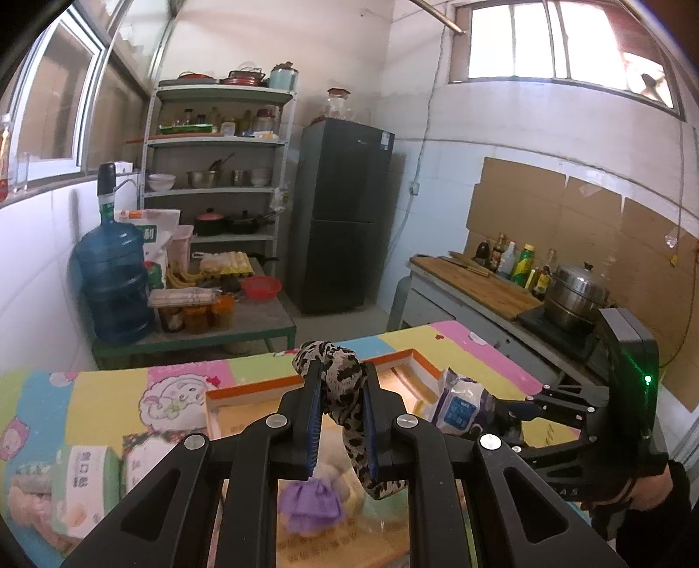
[request] Of the point at [426, 140] and the point at [368, 522], which one is farther from the camera?
[reply] the point at [426, 140]
[request] Which is more close to camera, the point at [463, 151] or the point at [404, 133]?
[reply] the point at [463, 151]
[request] Of the point at [326, 325] and the point at [203, 125], which is a longer way from the camera?
[reply] the point at [326, 325]
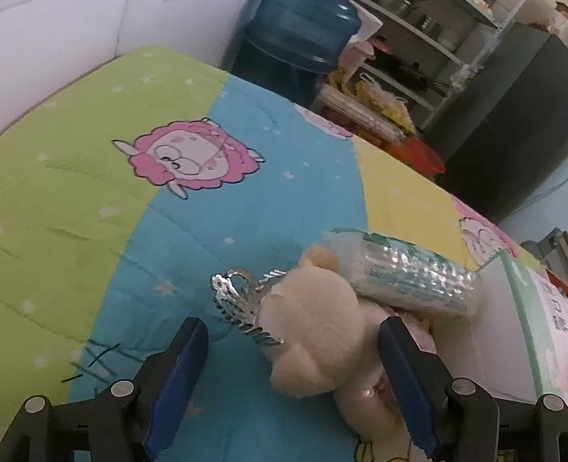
[request] Of the point at [404, 236] and the point at [312, 334], which one is farther from the camera?
[reply] the point at [404, 236]
[request] Which is more close to camera, the point at [341, 187] or the point at [499, 23]?
[reply] the point at [341, 187]
[request] Of the point at [451, 367] and the point at [535, 83], which is a longer way from the camera?
[reply] the point at [535, 83]
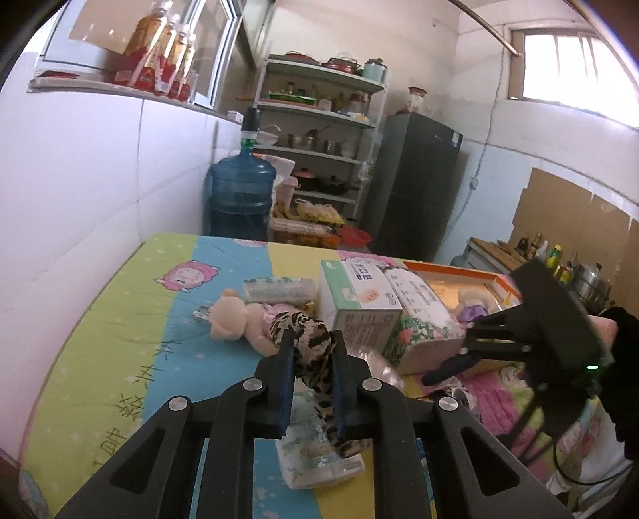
[request] Of the point at [445, 374] and the point at [328, 472], which one is farther from the camera?
[reply] the point at [445, 374]
[request] Which is more close to camera, the point at [143, 186] or the point at [244, 199]?
[reply] the point at [143, 186]
[request] Of the point at [417, 206] and the point at [380, 325], which is a longer way from the camera?
[reply] the point at [417, 206]
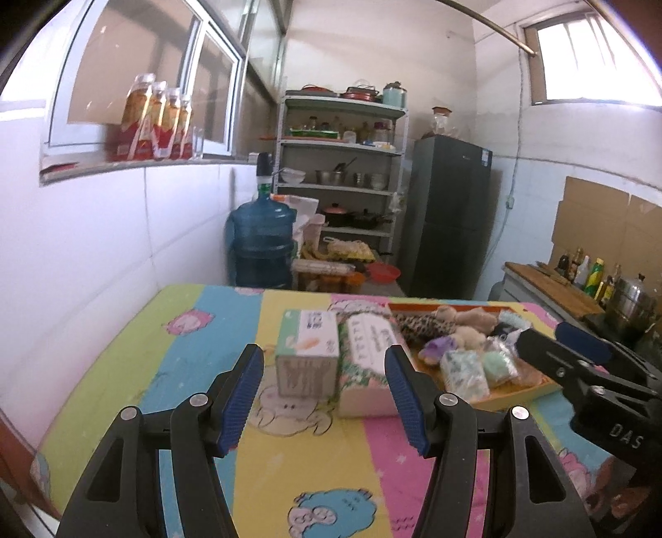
[request] Of the point at [421, 265] and the point at [256, 426], which one is farther from the camera?
[reply] the point at [421, 265]
[request] Which is more close to camera, the point at [188, 93] or the point at [418, 71]?
[reply] the point at [188, 93]
[request] Of the point at [458, 144] and the point at [536, 279], which is a longer way from the camera?
[reply] the point at [458, 144]
